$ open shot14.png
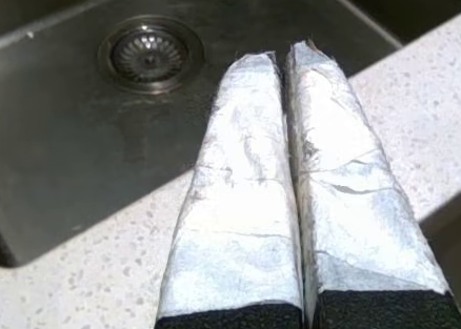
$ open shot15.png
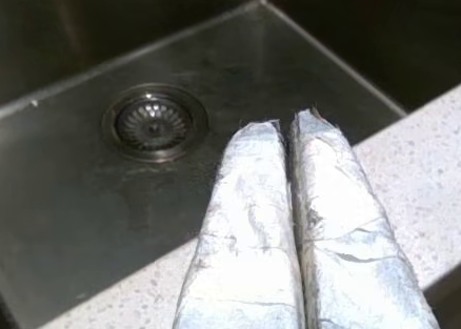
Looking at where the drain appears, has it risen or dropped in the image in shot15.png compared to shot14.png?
dropped

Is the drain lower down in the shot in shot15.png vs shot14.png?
yes

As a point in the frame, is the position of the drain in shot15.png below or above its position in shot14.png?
below

